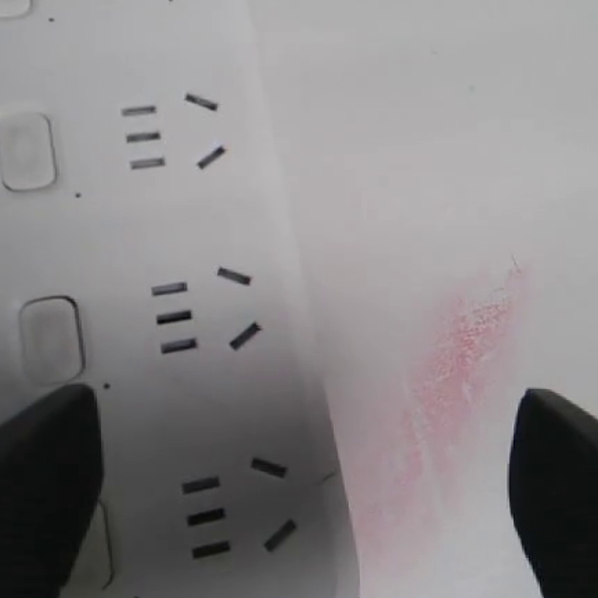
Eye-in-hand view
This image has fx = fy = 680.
Counting only the direction the gripper points, the power strip is ahead of the jaw tips by 1.5 inches.
The alignment correction needed for the power strip in the gripper's own frame is 1.5 inches to the left and 1.0 inches up.
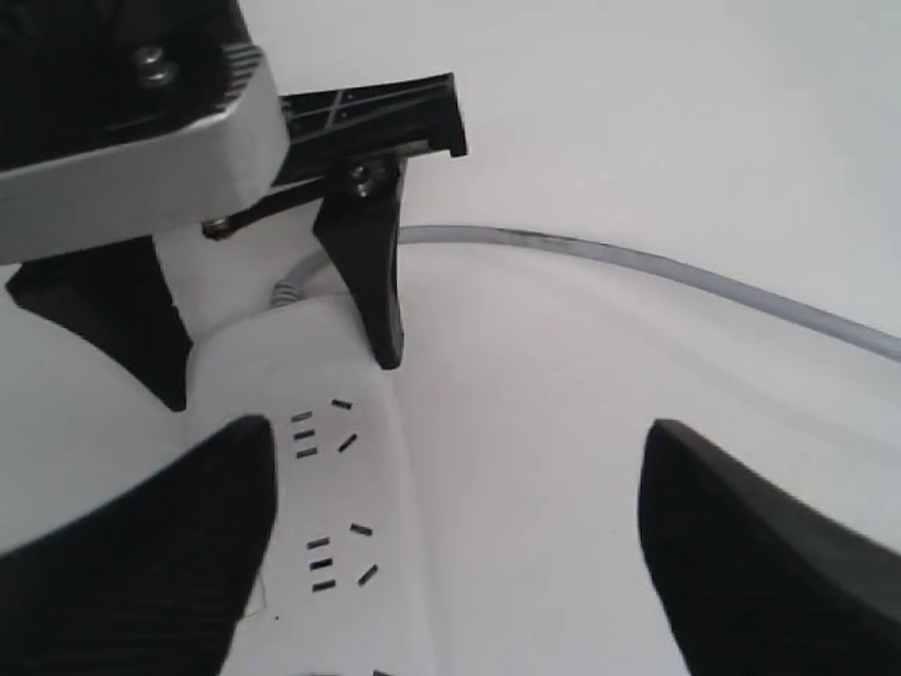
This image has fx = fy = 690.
Counting only the direction the gripper points, the power strip is ahead of the jaw tips by 2.8 inches.
The alignment correction needed for the power strip in the gripper's own frame is 1.4 inches to the left and 3.5 inches down.
